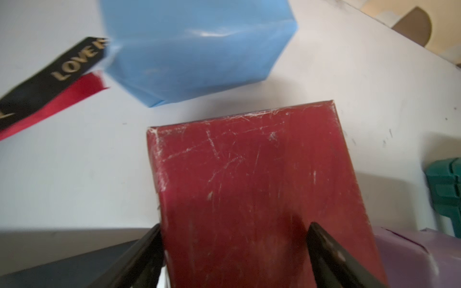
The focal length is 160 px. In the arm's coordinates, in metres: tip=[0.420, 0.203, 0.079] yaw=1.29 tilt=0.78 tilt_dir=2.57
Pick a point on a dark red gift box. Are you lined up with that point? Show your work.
Dark red gift box: pixel (249, 187)
Going straight down, the gripper lands at: (235, 232)
Offset right in the picture ≈ 0.004 m
Offset up in the picture ≈ 0.024 m
Picture right, in the arm's axes = (cos(yaw), sin(yaw)) = (cos(1.29), sin(1.29)) = (0.277, 0.961)
Picture up, in the arm's axes = (-sin(yaw), cos(yaw)) = (-0.961, 0.277)
Move = offset right × picture right + offset up × picture up = 0.004 × (0.277, 0.961) + 0.024 × (-0.961, 0.277) = (-0.022, 0.010) m
New position = tip + move = (0.420, 0.203) + (-0.022, 0.010) = (0.398, 0.213) m
Distance to move = √((-0.022)² + 0.010²) = 0.024 m
Lined up (within 0.02 m)? 0.024 ≥ 0.02, so no
